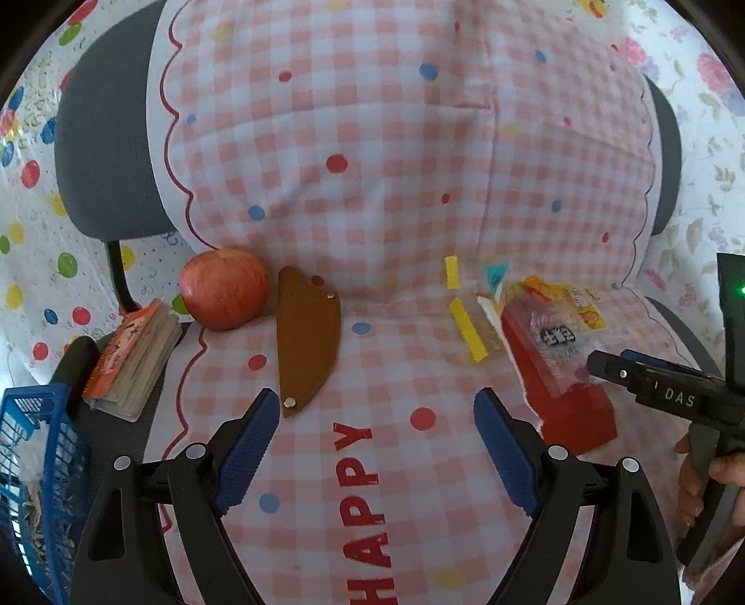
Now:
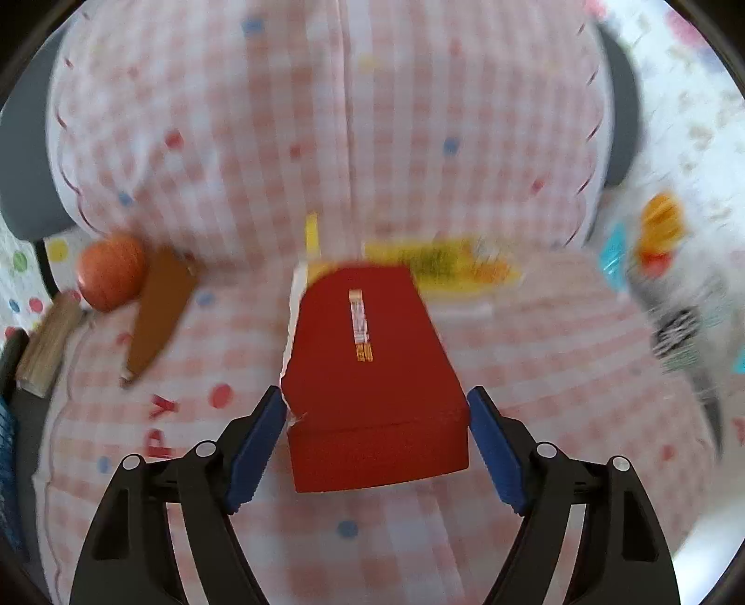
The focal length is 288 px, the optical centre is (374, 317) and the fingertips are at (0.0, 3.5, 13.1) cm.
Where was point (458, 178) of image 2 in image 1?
[556, 230]
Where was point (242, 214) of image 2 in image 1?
[392, 249]
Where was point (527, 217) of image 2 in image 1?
[596, 262]
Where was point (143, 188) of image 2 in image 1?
[284, 205]
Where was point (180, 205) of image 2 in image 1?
[323, 230]
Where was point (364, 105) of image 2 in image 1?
[504, 165]
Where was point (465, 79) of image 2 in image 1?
[571, 148]
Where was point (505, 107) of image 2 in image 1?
[593, 173]
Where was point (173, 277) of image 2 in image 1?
[317, 302]
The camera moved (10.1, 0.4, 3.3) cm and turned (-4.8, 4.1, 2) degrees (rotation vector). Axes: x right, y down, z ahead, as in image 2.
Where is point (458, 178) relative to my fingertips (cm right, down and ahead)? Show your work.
Match in image 1: (556, 230)
Lens distortion: too large to triangulate
Depth by eye ≈ 23.3 cm
Right of the camera ≈ 7.7 cm
Down from the camera ≈ -12.7 cm
Offset = (right, down, depth) - fingertips = (7.7, -12.7, 23.3) - (0.0, 3.5, 13.1) = (7.7, -16.2, 10.2) cm
Is that point where the fingertips would close? no
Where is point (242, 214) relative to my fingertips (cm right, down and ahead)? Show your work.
Match in image 1: (392, 249)
Lens distortion: too large to triangulate
Depth by eye ≈ 20.3 cm
Right of the camera ≈ -10.6 cm
Down from the camera ≈ -8.2 cm
Offset = (right, down, depth) - fingertips = (-10.6, -8.2, 20.3) - (0.0, 3.5, 13.1) = (-10.6, -11.7, 7.2) cm
Is that point where the fingertips would close? no
